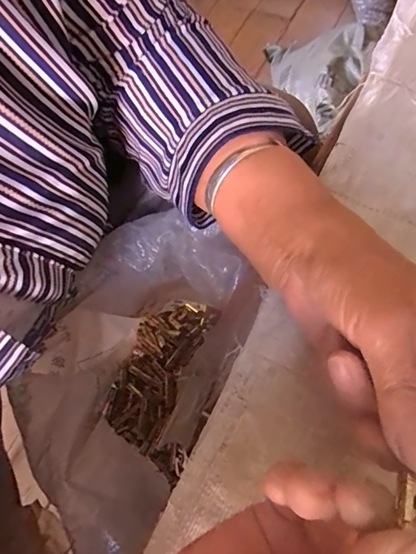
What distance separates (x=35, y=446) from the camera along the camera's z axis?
339 millimetres

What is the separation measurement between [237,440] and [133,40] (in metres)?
0.24

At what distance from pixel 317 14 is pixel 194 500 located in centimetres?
124.1

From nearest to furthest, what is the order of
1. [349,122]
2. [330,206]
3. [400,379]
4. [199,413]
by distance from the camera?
[400,379], [330,206], [199,413], [349,122]

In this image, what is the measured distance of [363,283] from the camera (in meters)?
0.17

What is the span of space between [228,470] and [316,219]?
5.41 inches

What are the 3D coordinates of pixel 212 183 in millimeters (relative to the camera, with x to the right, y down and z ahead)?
(3, -56, 252)

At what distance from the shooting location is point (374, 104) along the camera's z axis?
0.30 m

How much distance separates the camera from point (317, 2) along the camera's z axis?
1.13 meters

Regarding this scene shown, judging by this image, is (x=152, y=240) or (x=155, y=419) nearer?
(x=152, y=240)

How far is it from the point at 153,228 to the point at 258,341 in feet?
0.45

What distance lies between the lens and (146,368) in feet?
1.72

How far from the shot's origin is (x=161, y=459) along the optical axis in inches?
17.97

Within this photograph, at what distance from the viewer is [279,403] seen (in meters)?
0.23

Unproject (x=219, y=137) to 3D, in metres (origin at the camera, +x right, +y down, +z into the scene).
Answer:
(0.007, -0.080, 0.240)

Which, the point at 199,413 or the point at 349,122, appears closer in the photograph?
the point at 199,413

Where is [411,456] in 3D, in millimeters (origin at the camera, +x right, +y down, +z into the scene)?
(75, 66, 149)

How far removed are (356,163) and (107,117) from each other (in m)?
0.18

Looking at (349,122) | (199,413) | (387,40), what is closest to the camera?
(199,413)

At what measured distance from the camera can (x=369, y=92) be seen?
0.30 meters

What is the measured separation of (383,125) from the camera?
29.4 centimetres

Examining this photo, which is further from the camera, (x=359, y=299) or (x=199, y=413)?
(x=199, y=413)
